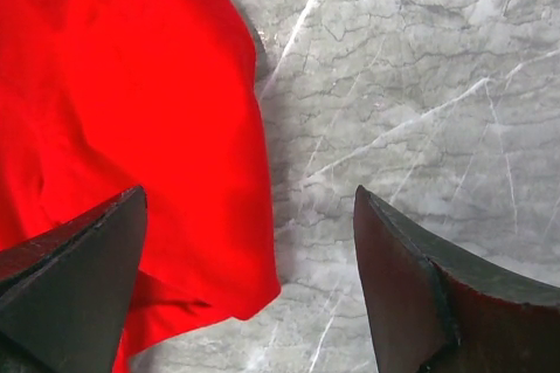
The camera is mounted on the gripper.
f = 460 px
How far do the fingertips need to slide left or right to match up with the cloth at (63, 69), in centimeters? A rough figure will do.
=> 9 centimeters left, roughly.
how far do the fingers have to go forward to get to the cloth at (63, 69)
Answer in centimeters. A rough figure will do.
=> The cloth at (63, 69) is 8 centimeters ahead.
